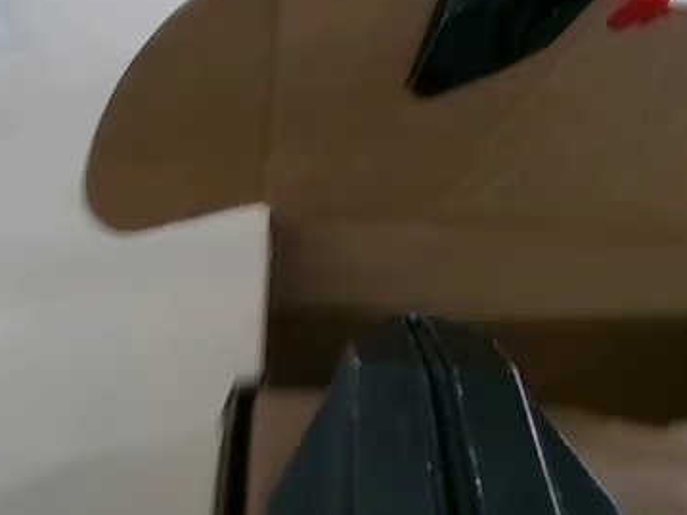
sensor-to-pixel (483, 60) distance:
15.3 cm
camera-to-red tape near (636, 6) distance:
15.3 cm
pixel (324, 89) depth:
15.3 cm
3D dist pixel (592, 117) to the red tape near (636, 6):
2.3 cm
pixel (450, 179) distance to camera:
16.6 cm
est. distance pixel (324, 89) to pixel (492, 460):
10.5 cm
pixel (253, 77) z-depth:
15.2 cm
